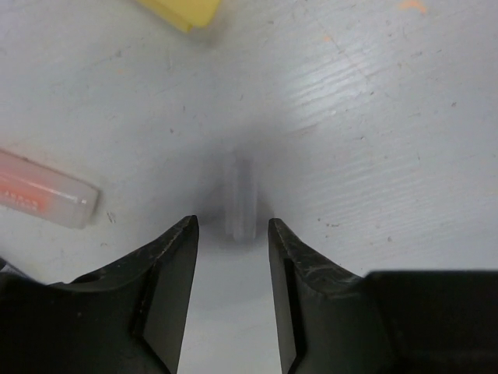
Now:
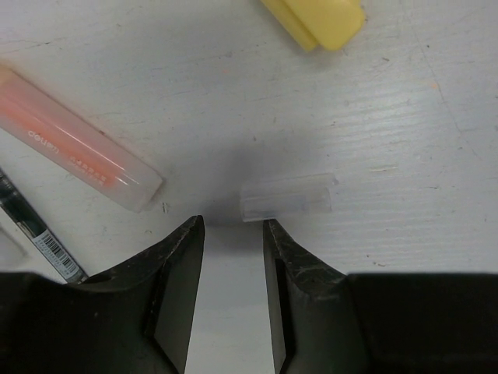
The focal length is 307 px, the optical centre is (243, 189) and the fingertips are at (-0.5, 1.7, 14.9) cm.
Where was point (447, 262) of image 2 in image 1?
[396, 207]
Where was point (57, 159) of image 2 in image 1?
out of view
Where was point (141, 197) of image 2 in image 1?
[80, 213]
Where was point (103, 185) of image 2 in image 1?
[37, 210]
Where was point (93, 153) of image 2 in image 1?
[19, 181]
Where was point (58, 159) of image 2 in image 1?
out of view
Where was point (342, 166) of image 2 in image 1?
[264, 138]
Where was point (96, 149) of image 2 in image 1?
[21, 177]
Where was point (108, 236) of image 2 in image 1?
[68, 257]
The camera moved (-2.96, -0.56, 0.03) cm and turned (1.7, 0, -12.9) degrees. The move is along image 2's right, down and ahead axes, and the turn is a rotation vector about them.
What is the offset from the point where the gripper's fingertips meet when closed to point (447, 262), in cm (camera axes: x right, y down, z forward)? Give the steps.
Match in image 1: (396, 207)
Lens distortion: small
Corrected for the turn = (396, 207) rotated by (-1.7, 0, 12.9) degrees = (388, 250)
Parallax in x = 388 − 447 = -59 px
Pixels from centre = 388 − 243 = 145 px
Depth = (focal length × move right − pixels from centre × move ahead) ÷ parallax = (307 × (-2.96) − 145 × 0.03) ÷ (-59) = (-908.72 − 4.35) ÷ (-59) = -913.07 ÷ (-59) = 15.5 cm
Right of the camera ≈ 10.5 cm
Down from the camera ≈ 3.7 cm
From the fingertips = (right, down, depth) − fingertips = (10.5, 3.7, 15.5) − (-0.5, 1.7, 14.9) = (11.0, 2.0, 0.6) cm
Between the fingers? no
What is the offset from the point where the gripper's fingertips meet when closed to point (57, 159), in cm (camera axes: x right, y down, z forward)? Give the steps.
Match in image 1: out of view, so can't triangulate
Estimated depth ≈ 13.0 cm
Right of the camera = (x − centre x) × depth ÷ focal length = (57 − 243) × 13.0 ÷ 307 = -7.9 cm
Down from the camera = (y − centre y) × depth ÷ focal length = (159 − 189) × 13.0 ÷ 307 = -1.3 cm
From the fingertips = (right, down, depth) − fingertips = (-7.9, -1.3, 13.0) − (-0.5, 1.7, 14.9) = (-7.4, -3.0, -1.9) cm
Between the fingers? no
